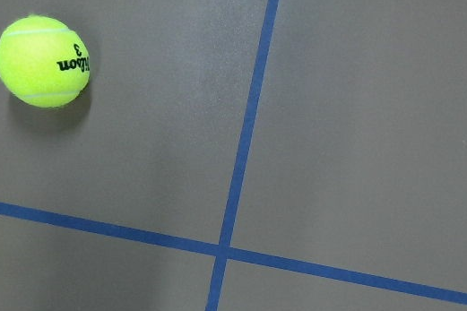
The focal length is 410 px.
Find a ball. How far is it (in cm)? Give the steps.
Position in the image: (42, 57)
Edge pixels: (15, 94), (68, 29)
Apparent size = √((68 - 15)² + (94 - 29)²) = 84 px
Actual size ≈ 6.4 cm
Depth = focal length × actual size / apparent size = 410 × 6.4 / 84 = 31.2 cm
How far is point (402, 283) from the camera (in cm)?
36.9
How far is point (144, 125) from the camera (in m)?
0.365
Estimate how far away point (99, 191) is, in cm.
35.5
